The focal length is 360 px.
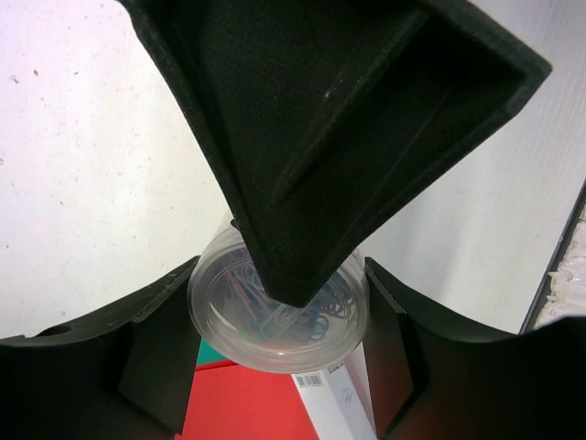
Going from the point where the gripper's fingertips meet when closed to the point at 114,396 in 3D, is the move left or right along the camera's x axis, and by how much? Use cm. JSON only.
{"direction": "left", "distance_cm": 3.0}

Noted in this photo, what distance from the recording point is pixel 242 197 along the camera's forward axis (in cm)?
7.9

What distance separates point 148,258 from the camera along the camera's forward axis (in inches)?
14.28

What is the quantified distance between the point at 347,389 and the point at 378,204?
0.277 metres

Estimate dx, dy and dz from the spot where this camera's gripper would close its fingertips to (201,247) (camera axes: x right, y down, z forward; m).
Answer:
(-0.085, 0.006, 0.196)

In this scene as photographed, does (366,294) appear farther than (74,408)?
Yes

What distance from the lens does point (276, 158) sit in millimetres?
74

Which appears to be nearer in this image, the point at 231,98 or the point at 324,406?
the point at 231,98

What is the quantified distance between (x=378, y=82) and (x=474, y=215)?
0.254 meters

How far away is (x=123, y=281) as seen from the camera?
0.377m

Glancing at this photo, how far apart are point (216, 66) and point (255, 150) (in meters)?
0.017

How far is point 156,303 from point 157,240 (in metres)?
0.281

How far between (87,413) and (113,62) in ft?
1.106

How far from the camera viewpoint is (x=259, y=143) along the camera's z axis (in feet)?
0.235

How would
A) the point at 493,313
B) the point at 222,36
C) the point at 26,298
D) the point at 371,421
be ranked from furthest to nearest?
the point at 26,298
the point at 371,421
the point at 493,313
the point at 222,36

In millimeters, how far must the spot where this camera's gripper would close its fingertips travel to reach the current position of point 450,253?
198

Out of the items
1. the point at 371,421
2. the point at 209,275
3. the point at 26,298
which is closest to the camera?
the point at 209,275

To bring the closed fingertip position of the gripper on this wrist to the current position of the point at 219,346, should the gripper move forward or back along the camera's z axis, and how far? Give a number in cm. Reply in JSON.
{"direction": "back", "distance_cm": 2.7}

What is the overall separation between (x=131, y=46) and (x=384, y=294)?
0.326 m

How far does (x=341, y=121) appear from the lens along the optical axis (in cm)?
6.6

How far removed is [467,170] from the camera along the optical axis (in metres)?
0.277

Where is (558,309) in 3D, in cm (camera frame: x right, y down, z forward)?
(21.0, 6.8, 28.3)

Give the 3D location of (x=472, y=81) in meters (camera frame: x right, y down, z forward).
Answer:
(0.031, -0.025, 0.062)

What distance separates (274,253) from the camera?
8.9 cm

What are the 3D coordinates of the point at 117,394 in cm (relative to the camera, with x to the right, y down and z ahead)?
(-3.6, 3.5, 7.2)

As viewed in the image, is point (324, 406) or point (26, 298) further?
point (26, 298)

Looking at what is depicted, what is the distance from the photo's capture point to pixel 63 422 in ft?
0.199
